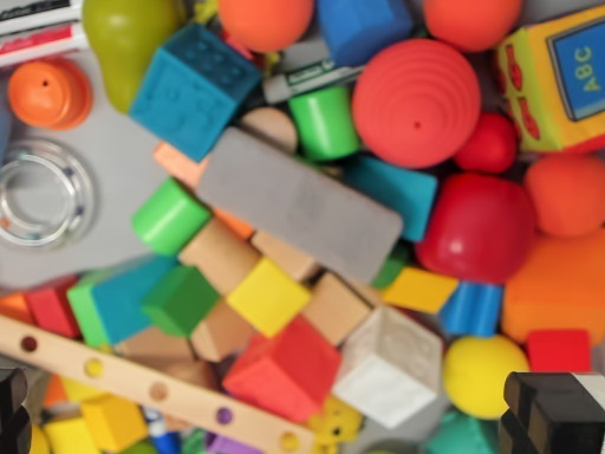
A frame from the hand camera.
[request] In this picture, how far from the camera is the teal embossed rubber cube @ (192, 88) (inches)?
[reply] 13.9 in or so.
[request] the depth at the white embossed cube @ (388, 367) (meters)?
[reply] Depth: 0.408 m.
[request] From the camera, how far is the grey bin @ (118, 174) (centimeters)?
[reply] The depth is 44.4 cm.
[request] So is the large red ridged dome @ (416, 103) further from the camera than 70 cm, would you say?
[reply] no
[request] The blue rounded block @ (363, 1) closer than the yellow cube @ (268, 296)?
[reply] yes
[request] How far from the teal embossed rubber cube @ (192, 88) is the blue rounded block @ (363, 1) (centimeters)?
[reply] I'd say 11.5 cm.
